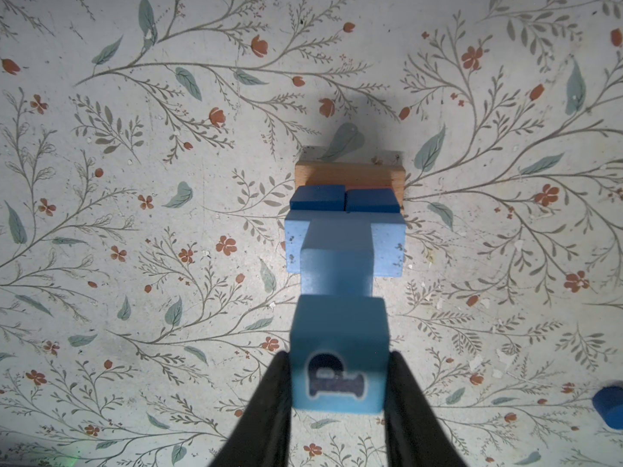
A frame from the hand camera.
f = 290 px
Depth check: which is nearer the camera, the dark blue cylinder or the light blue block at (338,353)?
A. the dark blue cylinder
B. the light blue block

B

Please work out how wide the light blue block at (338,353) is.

2.9 centimeters

